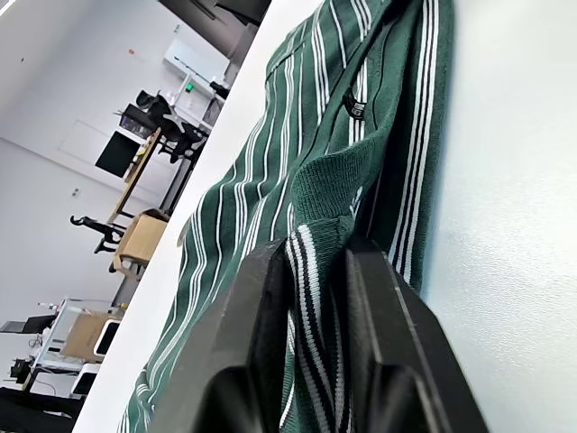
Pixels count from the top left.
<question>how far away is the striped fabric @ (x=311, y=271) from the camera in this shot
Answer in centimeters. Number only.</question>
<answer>7.4</answer>
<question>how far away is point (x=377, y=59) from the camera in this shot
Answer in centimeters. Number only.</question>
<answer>17.0</answer>
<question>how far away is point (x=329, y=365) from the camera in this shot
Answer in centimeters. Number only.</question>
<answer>7.2</answer>
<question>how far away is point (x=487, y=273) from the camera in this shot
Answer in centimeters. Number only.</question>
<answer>9.6</answer>
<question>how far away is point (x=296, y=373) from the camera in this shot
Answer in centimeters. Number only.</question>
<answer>7.4</answer>
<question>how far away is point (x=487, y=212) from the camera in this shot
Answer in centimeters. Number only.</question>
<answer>10.3</answer>
